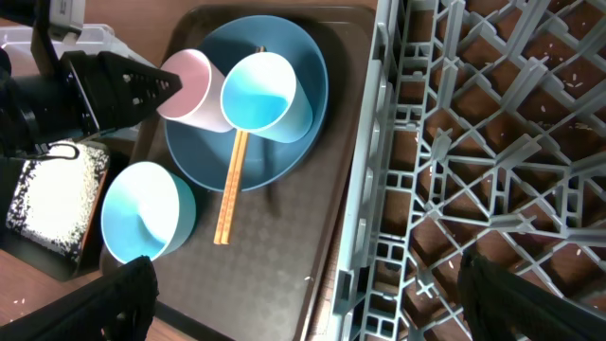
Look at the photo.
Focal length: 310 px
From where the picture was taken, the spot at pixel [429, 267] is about 0.27 m away.
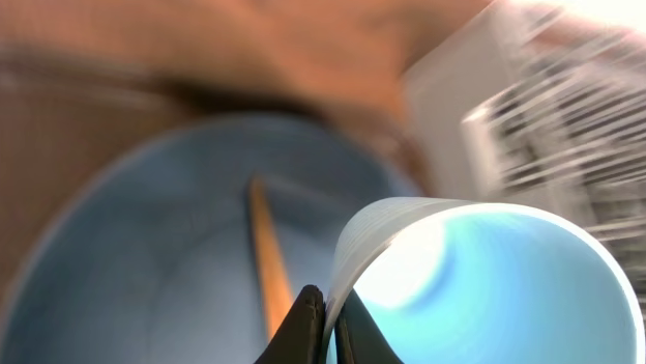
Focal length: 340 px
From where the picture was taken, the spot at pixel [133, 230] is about 0.15 m away.
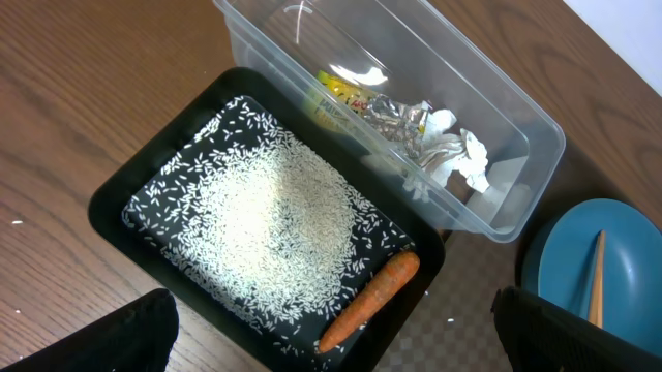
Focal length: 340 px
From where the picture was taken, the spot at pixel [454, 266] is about 0.37 m away.
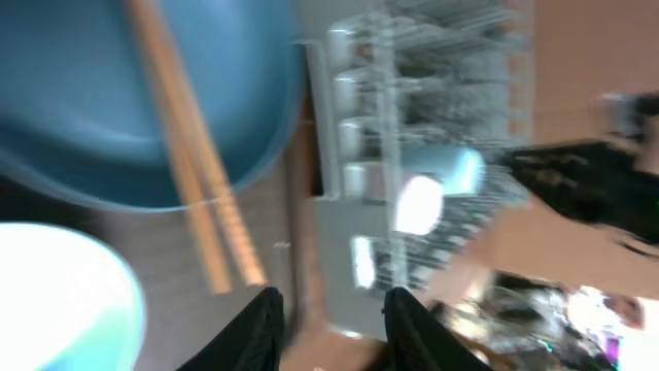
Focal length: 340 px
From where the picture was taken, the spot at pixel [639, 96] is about 0.30 m away.
